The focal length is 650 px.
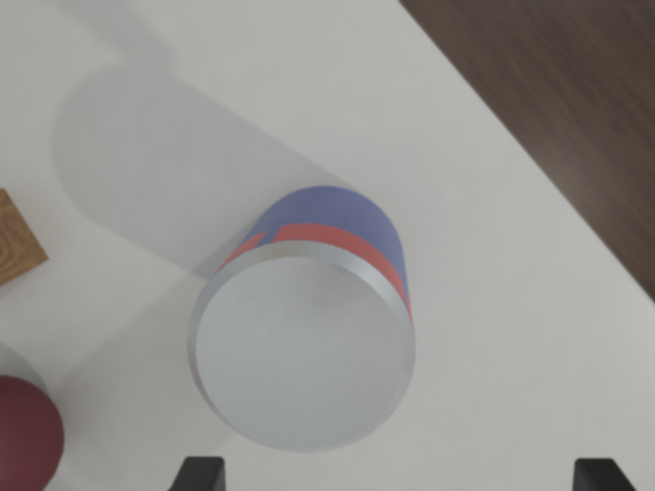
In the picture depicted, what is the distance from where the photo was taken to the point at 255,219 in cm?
31.1

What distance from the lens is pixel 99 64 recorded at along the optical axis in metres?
0.30

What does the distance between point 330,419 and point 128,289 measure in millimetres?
154

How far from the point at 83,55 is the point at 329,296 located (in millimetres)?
177

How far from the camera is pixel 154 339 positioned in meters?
0.33

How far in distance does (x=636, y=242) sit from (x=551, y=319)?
1041mm

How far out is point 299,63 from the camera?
291mm

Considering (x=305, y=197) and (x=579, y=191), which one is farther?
(x=579, y=191)

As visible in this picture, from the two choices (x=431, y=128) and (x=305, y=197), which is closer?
(x=305, y=197)

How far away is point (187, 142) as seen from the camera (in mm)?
304

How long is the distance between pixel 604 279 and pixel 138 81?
0.23m

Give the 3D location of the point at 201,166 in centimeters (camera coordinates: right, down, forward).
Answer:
(-5.9, -3.7, 30.6)

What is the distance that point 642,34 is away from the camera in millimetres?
1137

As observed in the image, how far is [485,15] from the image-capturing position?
1.15 metres

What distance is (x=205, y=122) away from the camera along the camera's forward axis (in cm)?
30.1

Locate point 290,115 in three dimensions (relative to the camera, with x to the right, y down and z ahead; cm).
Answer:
(-1.7, -5.9, 29.7)

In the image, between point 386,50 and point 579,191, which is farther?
point 579,191

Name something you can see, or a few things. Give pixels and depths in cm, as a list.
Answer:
- can (307,324): 20.4 cm
